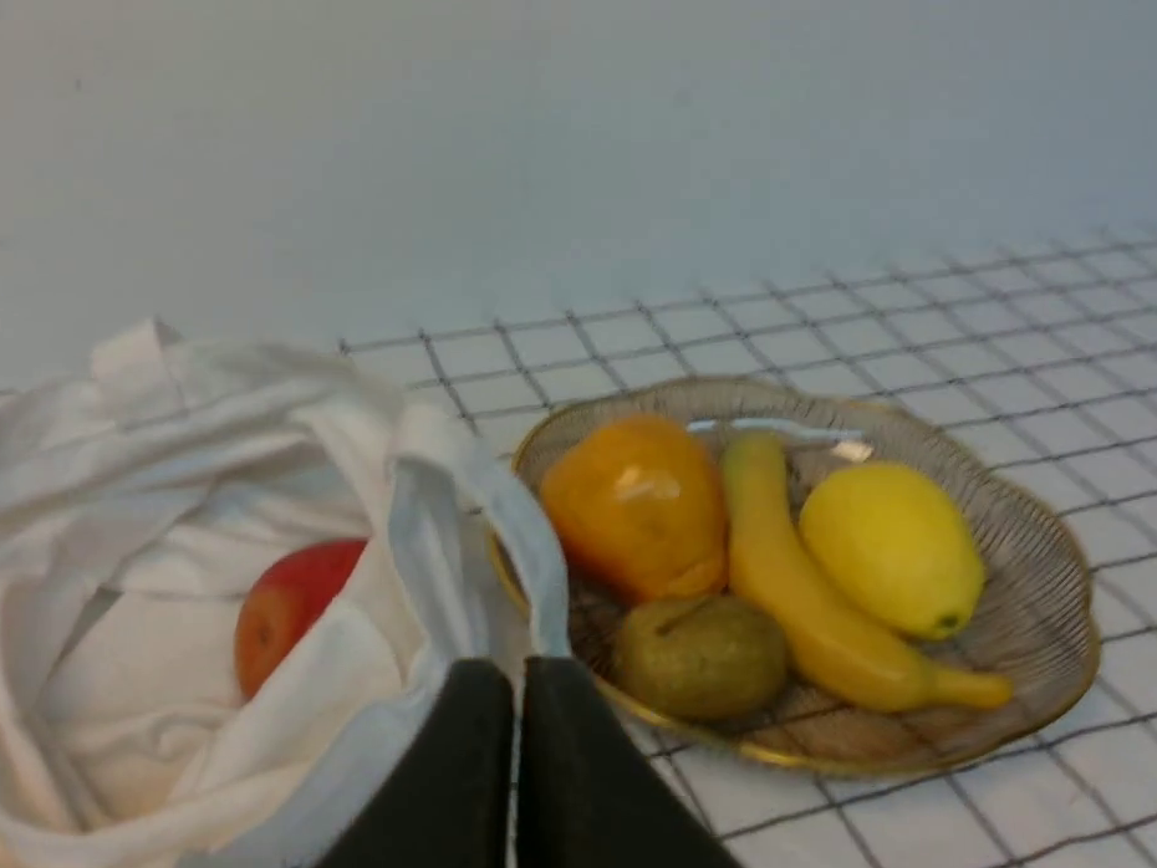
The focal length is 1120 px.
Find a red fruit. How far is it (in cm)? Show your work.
Location: (297, 606)
Endpoints: (235, 662), (338, 539)
Apparent size = √((338 - 235)² + (662 - 539)²) = 160 px
Physical size ≈ 5.7 cm
Depth = focal length × physical size / apparent size = 1120 × 5.7 / 160 = 39.9 cm
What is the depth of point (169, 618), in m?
0.451
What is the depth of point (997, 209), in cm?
75.3
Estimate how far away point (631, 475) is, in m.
0.440
